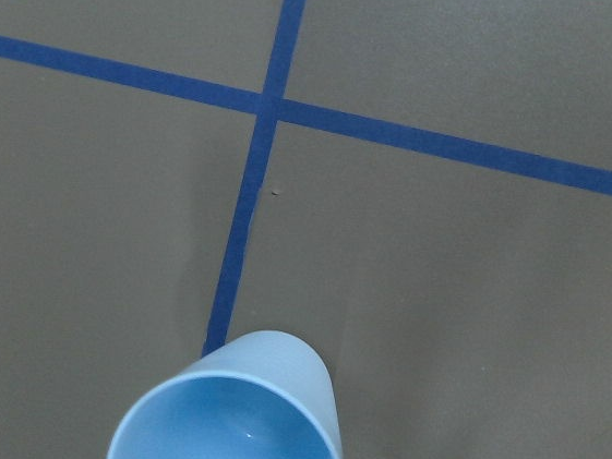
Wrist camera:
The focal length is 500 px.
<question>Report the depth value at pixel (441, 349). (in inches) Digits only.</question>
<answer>9.0</answer>
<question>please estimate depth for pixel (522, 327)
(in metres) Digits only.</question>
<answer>0.223</answer>
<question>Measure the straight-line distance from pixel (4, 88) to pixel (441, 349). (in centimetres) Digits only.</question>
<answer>24.1</answer>
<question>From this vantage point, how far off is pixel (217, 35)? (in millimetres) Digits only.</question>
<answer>228</answer>
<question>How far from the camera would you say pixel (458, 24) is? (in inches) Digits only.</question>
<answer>8.5</answer>
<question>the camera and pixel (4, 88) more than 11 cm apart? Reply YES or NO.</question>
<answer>YES.</answer>
